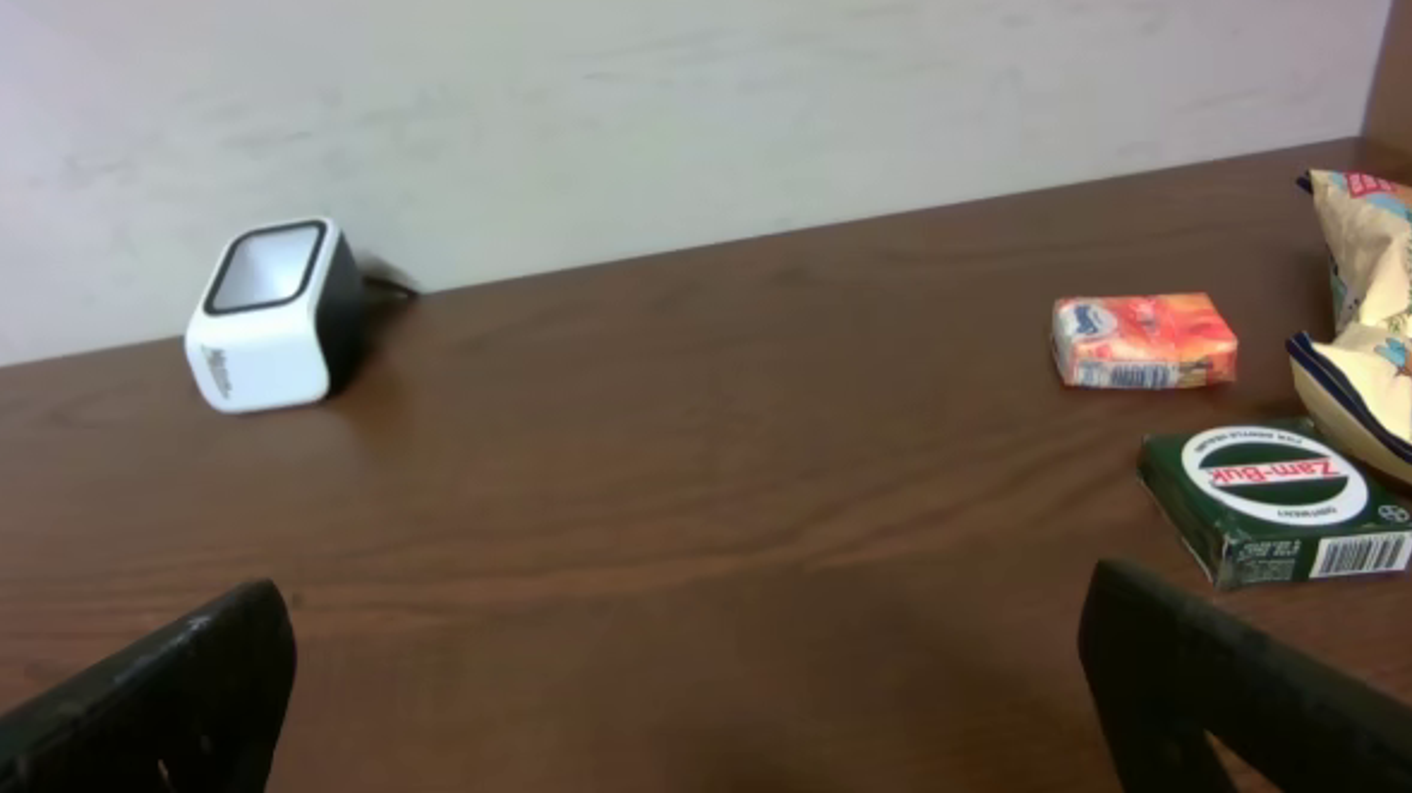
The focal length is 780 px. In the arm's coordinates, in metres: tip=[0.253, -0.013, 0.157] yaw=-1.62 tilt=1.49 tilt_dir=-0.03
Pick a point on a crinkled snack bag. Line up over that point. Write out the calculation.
Crinkled snack bag: at (1365, 374)
Going straight down, the gripper lands: below the picture
Offset right in the picture ≈ 0.246 m
Offset up in the picture ≈ 0.189 m
Picture right, in the arm's axes = (cos(yaw), sin(yaw)) = (cos(-1.62), sin(-1.62)) = (-0.049, -0.999)
Picture up, in the arm's axes = (-sin(yaw), cos(yaw)) = (0.999, -0.049)
Move = offset right × picture right + offset up × picture up = 0.246 × (-0.049, -0.999) + 0.189 × (0.999, -0.049) = (0.177, -0.255) m
New position = tip + move = (0.253, -0.013) + (0.177, -0.255) = (0.430, -0.268) m
Distance to move = √(0.177² + (-0.255)²) = 0.310 m
Lined up before moving (within 0.02 m)? 0.310 ≥ 0.02, so no
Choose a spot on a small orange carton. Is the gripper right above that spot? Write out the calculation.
Small orange carton: at (1137, 341)
Going straight down, the gripper lands: below the picture
Offset right in the picture ≈ 0.210 m
Offset up in the picture ≈ 0.278 m
Picture right, in the arm's axes = (cos(yaw), sin(yaw)) = (cos(-1.62), sin(-1.62)) = (-0.049, -0.999)
Picture up, in the arm's axes = (-sin(yaw), cos(yaw)) = (0.999, -0.049)
Move = offset right × picture right + offset up × picture up = 0.210 × (-0.049, -0.999) + 0.278 × (0.999, -0.049) = (0.267, -0.223) m
New position = tip + move = (0.253, -0.013) + (0.267, -0.223) = (0.520, -0.236) m
Distance to move = √(0.267² + (-0.223)²) = 0.348 m
Lined up (within 0.02 m)? 0.348 ≥ 0.02, so no
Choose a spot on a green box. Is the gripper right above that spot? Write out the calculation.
Green box: at (1281, 513)
Going straight down, the gripper lands: below the picture
Offset right in the picture ≈ 0.200 m
Offset up in the picture ≈ 0.155 m
Picture right, in the arm's axes = (cos(yaw), sin(yaw)) = (cos(-1.62), sin(-1.62)) = (-0.049, -0.999)
Picture up, in the arm's axes = (-sin(yaw), cos(yaw)) = (0.999, -0.049)
Move = offset right × picture right + offset up × picture up = 0.200 × (-0.049, -0.999) + 0.155 × (0.999, -0.049) = (0.145, -0.207) m
New position = tip + move = (0.253, -0.013) + (0.145, -0.207) = (0.398, -0.220) m
Distance to move = √(0.145² + (-0.207)²) = 0.253 m
Lined up (within 0.02 m)? 0.253 ≥ 0.02, so no
